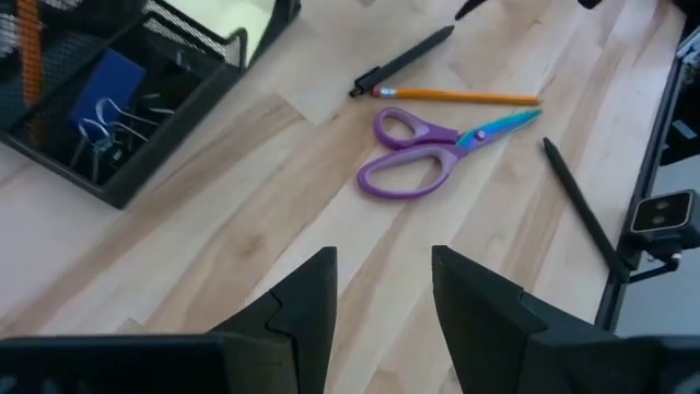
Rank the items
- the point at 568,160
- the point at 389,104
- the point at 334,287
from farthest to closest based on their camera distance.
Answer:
the point at 568,160
the point at 389,104
the point at 334,287

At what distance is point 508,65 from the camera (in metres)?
0.355

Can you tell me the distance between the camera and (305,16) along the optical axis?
0.291 m

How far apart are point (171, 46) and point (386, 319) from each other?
217 mm

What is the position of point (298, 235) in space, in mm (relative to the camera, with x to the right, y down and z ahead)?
(-36, 23, 233)

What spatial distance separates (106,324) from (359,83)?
22.7 cm

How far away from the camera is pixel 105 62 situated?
191mm

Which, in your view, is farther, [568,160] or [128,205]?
[568,160]

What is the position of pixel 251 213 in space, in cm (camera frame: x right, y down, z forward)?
(-6.6, 0.9, 22.8)

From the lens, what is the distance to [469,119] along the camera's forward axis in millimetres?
315

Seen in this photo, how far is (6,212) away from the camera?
0.610 feet

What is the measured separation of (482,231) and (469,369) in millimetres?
217

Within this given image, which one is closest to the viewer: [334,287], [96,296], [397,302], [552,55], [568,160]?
[334,287]

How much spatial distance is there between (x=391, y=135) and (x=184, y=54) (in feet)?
0.504

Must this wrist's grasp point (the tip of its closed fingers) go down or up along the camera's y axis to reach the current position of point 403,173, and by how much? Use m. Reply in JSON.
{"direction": "up", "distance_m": 0.040}

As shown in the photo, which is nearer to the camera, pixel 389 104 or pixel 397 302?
pixel 397 302

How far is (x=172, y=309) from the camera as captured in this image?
197 mm

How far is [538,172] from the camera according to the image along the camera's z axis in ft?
1.055

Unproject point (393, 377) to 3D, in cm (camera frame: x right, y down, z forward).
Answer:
(2.5, 11.3, 22.5)

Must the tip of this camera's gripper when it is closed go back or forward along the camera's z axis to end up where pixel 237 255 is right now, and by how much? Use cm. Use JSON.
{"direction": "forward", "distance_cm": 10.8}

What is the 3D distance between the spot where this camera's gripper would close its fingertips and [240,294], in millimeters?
133

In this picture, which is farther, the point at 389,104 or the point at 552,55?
the point at 552,55

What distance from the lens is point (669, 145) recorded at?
62.1cm

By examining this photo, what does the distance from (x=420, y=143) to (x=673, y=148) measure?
0.617 meters

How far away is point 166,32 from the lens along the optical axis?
0.212 meters

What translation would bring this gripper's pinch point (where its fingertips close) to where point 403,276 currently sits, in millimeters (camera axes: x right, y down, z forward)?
(25, 34, 139)

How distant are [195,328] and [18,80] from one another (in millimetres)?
175
